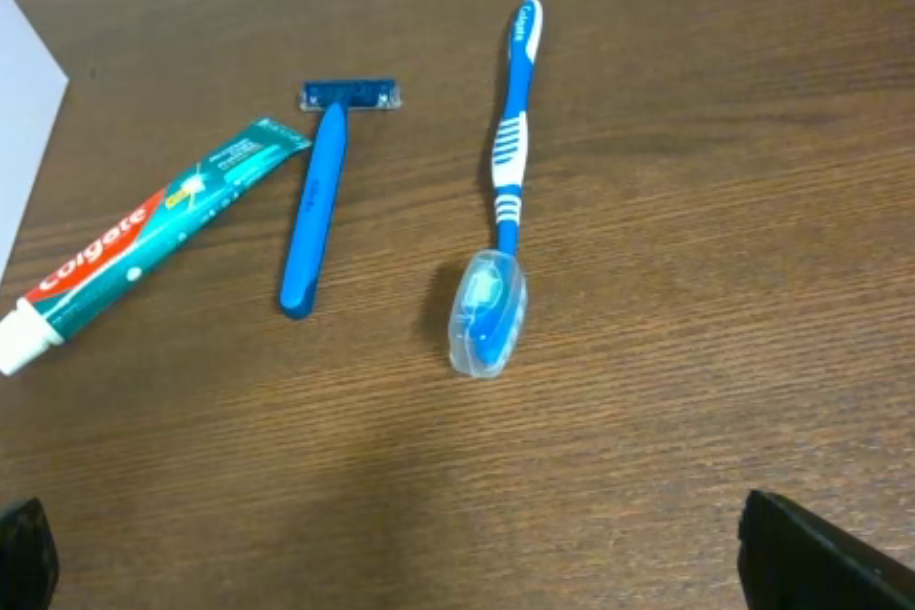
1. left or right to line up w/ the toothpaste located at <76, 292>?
left
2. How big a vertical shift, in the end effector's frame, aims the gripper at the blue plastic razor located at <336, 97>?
up by 2.4 centimetres
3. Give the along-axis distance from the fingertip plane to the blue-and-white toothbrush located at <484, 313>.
11.3 centimetres
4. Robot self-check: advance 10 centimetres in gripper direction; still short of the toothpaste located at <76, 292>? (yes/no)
yes
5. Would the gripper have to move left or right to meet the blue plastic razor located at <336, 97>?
left
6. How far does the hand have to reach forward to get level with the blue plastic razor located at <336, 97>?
22.9 centimetres
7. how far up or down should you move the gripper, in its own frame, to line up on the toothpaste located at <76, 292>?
down by 3.2 centimetres
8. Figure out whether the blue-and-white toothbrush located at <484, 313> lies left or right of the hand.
right
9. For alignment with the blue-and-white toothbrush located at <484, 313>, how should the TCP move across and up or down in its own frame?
right by 3.1 centimetres; down by 2.2 centimetres
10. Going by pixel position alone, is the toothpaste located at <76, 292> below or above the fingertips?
above
